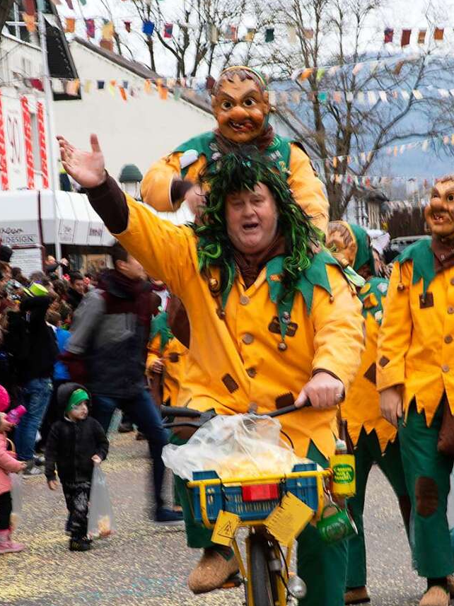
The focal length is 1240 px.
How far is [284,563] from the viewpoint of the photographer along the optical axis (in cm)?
419

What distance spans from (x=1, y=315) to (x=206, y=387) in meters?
6.96

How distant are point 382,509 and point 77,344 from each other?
247 cm

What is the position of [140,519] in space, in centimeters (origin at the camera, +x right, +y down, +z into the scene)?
(-62, 156, 893)

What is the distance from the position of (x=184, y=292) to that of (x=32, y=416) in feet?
22.9

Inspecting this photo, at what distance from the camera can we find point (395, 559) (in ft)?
23.6

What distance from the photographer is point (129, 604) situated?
20.6ft

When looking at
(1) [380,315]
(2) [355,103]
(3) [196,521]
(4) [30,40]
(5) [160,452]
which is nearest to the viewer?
(3) [196,521]

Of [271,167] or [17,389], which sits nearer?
[271,167]

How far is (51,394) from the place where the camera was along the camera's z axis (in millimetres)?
12120

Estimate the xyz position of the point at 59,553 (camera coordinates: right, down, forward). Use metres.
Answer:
(-1.05, 1.57, 7.77)

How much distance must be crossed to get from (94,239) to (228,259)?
2088 cm

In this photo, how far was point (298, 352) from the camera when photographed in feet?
14.2

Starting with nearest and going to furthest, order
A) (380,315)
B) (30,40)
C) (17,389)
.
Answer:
(380,315)
(17,389)
(30,40)

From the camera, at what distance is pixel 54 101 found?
3893 cm

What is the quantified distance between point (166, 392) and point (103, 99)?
127 ft

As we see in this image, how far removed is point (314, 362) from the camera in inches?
163

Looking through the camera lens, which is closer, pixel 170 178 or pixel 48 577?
pixel 170 178

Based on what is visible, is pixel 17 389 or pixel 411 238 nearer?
pixel 17 389

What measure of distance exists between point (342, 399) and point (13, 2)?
7.54m

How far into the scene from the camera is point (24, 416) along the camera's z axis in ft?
36.5

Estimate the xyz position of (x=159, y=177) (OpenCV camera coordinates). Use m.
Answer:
(-0.27, -0.51, 5.03)

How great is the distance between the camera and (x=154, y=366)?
26.8ft
